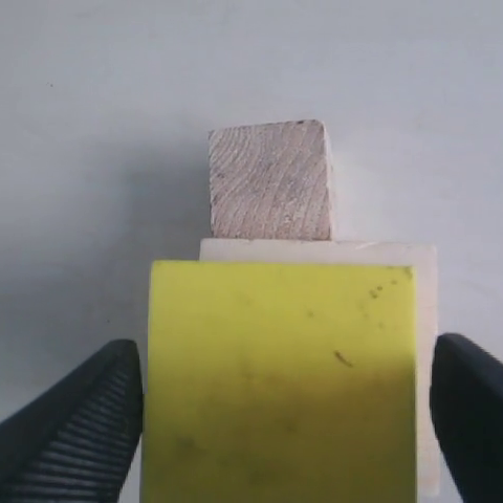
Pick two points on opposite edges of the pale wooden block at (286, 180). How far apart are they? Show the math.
Physical size ~ 5.1 cm
Opposite edges: (209, 183), (329, 179)
Size in pixels = sqrt((329 - 209)**2 + (183 - 179)**2) = 120 px
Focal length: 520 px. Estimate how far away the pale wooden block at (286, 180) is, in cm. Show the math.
Distance = focal length * physical size / size in pixels = 520 * 5.1 / 120 = 22.1 cm
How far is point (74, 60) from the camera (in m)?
0.29
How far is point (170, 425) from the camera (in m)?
0.12
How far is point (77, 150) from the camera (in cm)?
28.7
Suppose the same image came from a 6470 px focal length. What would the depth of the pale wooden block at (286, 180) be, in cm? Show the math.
Distance = focal length * physical size / size in pixels = 6470 * 5.1 / 120 = 275.0 cm
